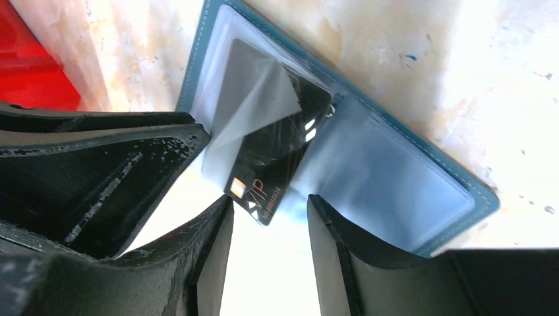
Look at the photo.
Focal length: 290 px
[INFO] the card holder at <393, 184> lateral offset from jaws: right 2 in
